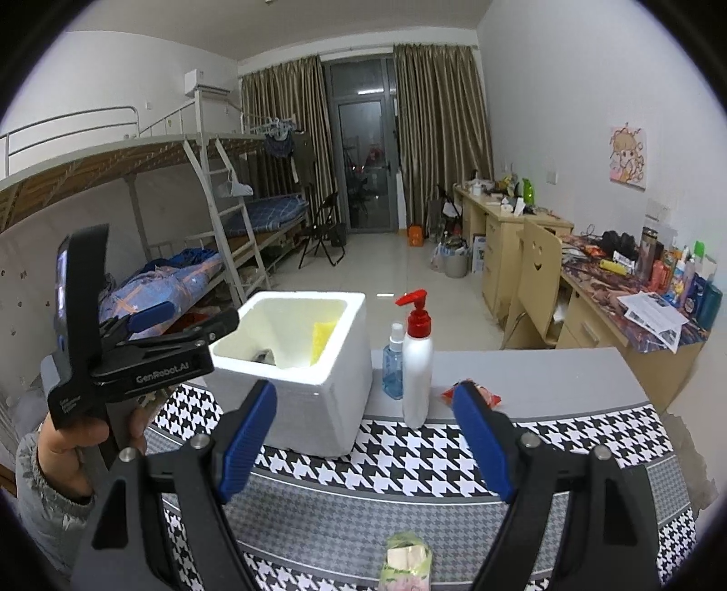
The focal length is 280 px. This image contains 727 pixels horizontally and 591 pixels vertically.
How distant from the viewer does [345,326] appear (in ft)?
1.049

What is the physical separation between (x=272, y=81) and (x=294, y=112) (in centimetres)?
68.9

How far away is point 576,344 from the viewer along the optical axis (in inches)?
29.01

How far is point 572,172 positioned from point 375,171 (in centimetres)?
272.1

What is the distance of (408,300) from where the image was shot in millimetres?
288

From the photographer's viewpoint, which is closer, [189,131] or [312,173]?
[189,131]

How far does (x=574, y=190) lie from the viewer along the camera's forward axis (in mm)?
1327

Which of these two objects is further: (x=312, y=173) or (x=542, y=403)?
(x=312, y=173)

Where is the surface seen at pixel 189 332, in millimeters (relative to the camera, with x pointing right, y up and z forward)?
(-115, -15, 158)

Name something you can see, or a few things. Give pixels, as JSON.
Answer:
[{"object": "small blue spray bottle", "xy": [395, 361]}, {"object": "green-wrapped packet", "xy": [406, 561]}, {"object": "red snack packet", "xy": [485, 397]}]

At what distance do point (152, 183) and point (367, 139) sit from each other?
2740 millimetres

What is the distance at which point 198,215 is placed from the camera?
2660mm

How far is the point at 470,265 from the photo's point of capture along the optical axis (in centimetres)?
249.9

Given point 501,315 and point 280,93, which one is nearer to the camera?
point 501,315

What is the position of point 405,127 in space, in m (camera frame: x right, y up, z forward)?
(0.523, 2.323, 2.971)

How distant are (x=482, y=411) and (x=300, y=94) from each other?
411.8 cm

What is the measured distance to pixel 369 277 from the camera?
2.646 m

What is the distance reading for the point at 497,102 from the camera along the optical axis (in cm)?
229.3
